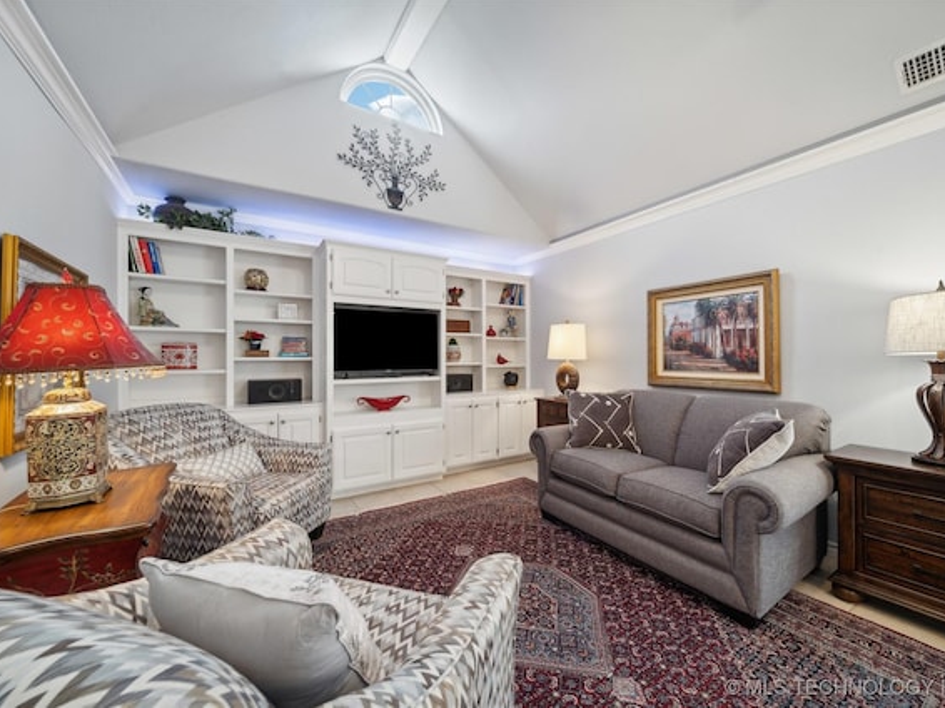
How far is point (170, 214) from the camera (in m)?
2.857
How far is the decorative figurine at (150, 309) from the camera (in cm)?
286.9
